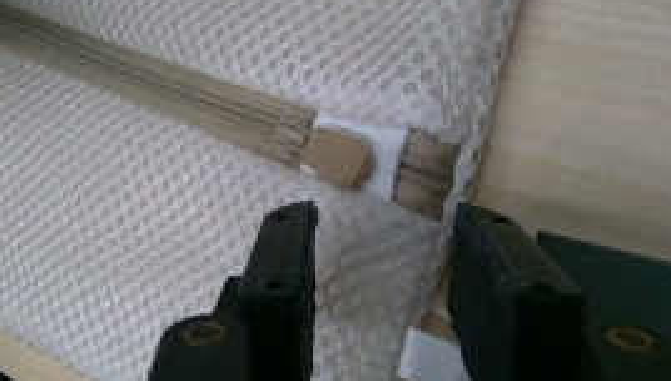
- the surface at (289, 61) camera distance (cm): 14
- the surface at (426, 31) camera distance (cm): 12
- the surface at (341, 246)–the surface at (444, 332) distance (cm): 3
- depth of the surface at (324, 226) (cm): 13
